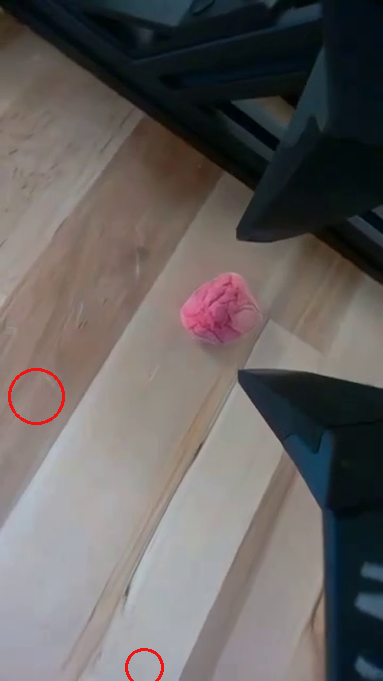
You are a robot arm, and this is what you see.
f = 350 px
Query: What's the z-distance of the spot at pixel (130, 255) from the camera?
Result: Roughly 5.8 in
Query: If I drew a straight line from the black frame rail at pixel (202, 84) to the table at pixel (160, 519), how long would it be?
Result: Roughly 6.8 in
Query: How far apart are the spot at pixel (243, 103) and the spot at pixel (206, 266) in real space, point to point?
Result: Roughly 2.8 in
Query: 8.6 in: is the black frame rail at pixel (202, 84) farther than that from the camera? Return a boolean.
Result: False
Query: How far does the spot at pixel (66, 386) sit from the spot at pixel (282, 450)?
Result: Roughly 3.9 in
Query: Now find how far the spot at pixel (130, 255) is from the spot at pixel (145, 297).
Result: Roughly 0.7 in
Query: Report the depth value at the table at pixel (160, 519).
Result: Roughly 5.5 in
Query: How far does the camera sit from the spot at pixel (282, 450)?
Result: Roughly 6.2 in
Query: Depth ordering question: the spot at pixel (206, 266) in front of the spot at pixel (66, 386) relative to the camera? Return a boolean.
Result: False
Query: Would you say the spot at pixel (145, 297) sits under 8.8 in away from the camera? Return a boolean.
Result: True
